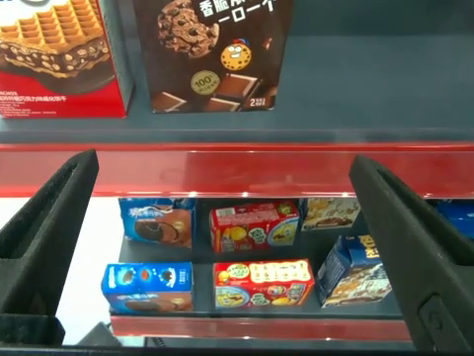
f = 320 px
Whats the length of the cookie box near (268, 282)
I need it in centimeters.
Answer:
Roughly 14.6 centimeters.
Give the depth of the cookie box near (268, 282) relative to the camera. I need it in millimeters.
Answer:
Roughly 479 millimeters.
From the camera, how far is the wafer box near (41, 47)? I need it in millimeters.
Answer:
Roughly 196 millimeters.
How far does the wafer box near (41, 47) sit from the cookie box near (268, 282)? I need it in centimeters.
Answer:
Roughly 41.5 centimeters.
